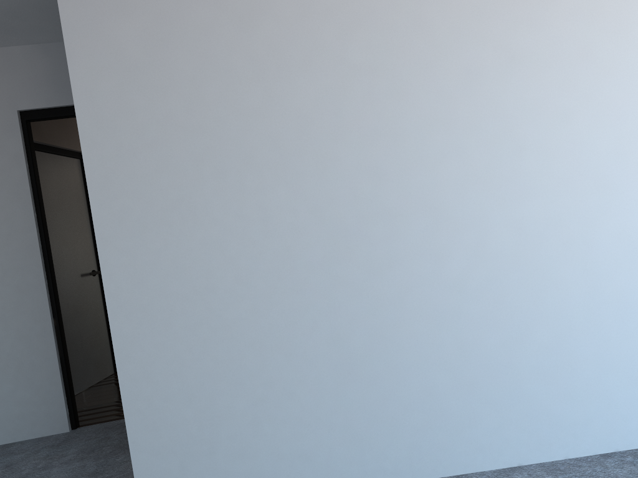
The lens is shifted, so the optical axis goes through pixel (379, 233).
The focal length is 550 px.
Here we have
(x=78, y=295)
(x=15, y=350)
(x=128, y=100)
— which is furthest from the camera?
(x=78, y=295)

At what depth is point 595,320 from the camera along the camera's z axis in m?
2.20

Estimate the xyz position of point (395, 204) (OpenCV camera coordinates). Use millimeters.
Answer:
(64, -116, 2182)

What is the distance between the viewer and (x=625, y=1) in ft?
7.11

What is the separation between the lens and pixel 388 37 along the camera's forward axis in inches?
85.3

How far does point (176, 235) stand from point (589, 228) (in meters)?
1.65

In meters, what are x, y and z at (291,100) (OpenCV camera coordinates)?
(-0.35, -0.53, 2.17)

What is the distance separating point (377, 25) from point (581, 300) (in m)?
1.36

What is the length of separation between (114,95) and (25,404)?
2.44 meters

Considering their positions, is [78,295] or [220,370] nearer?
[220,370]

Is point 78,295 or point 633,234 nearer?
point 633,234

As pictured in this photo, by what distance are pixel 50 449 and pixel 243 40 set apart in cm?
271

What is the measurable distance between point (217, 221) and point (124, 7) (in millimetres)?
920

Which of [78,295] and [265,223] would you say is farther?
[78,295]

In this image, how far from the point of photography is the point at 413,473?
2.21 meters

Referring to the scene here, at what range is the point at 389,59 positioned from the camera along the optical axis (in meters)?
2.17

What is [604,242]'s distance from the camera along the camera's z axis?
2.19 m

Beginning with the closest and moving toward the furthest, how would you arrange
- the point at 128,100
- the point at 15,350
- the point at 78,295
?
1. the point at 128,100
2. the point at 15,350
3. the point at 78,295

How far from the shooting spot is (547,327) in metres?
2.20

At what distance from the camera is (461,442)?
2.21 m

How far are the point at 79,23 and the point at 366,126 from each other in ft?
3.94

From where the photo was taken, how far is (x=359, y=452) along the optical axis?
2204 mm

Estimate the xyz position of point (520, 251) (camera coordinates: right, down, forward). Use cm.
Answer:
(56, 7, 219)
